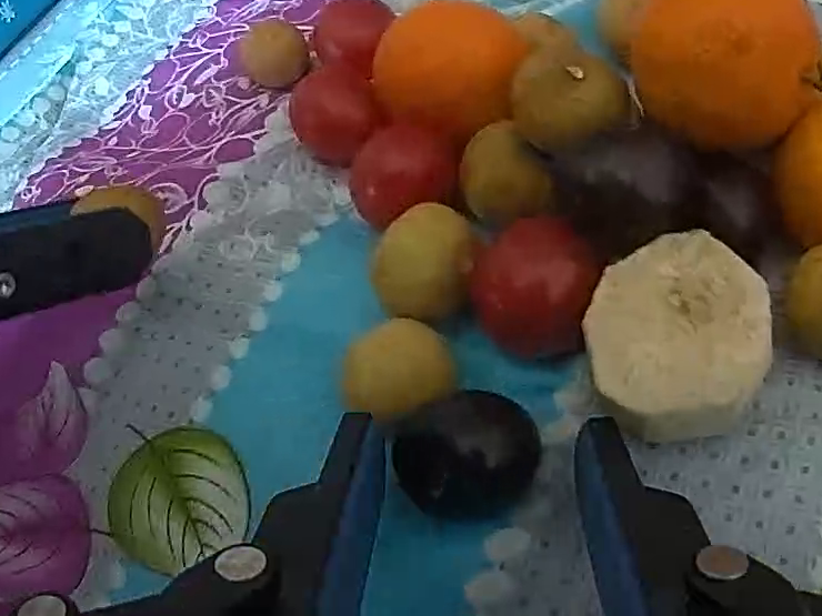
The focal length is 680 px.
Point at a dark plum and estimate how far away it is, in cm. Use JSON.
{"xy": [468, 451], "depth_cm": 11.2}
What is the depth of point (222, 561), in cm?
7.3
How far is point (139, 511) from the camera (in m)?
0.133
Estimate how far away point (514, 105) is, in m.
0.145
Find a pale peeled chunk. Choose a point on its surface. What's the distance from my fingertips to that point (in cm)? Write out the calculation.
Where the fingertips would meet: at (483, 450), depth ≈ 12.9 cm
Pale peeled chunk: at (681, 333), depth ≈ 11.1 cm
Forward = object depth - fingertip depth = 11.1 - 12.9 = -1.8 cm
Right of the fingertips ≈ 3.3 cm
Down from the fingertips ≈ -2.5 cm
Total distance = √(forward² + right² + down²) = √((-1.8)² + 3.3² + (-2.5)²) = 4.5 cm
